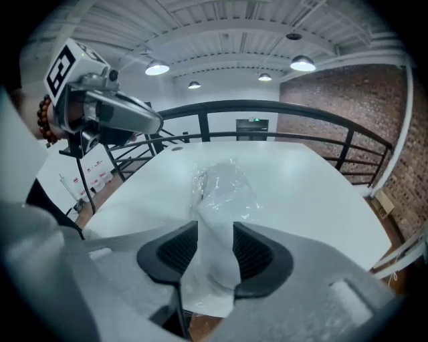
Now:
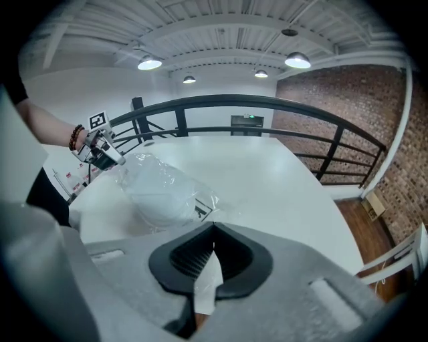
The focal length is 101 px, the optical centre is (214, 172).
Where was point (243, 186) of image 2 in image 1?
[305, 192]
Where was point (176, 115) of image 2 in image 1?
[199, 119]
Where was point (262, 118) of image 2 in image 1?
[267, 121]
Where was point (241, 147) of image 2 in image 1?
[281, 154]
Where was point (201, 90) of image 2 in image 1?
[207, 95]
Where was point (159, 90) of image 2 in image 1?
[165, 96]
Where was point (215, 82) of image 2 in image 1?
[220, 87]
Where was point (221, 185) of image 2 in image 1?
[288, 192]
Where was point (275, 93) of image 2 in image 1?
[278, 96]
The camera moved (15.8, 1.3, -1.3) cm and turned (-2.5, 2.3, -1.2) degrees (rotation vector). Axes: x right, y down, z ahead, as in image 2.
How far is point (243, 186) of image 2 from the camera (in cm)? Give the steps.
In image 1: (305, 192)
Lens distortion: too large to triangulate
Depth ~ 23.0 cm
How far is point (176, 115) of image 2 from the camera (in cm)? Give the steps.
In image 1: (199, 119)
Lens distortion: too large to triangulate
Depth ~ 67.6 cm
